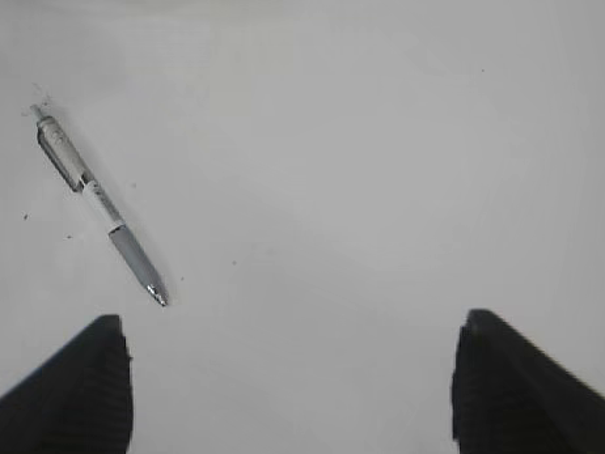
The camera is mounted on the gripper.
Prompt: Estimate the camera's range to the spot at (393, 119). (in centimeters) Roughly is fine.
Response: 42 cm

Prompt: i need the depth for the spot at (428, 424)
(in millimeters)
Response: 401 mm

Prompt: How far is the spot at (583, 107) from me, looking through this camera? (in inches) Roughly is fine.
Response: 17 in

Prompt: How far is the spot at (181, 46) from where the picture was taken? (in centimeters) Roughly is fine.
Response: 41 cm

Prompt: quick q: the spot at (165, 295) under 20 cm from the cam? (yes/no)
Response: No

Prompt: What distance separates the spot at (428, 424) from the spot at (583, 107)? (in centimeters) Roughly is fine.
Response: 23 cm

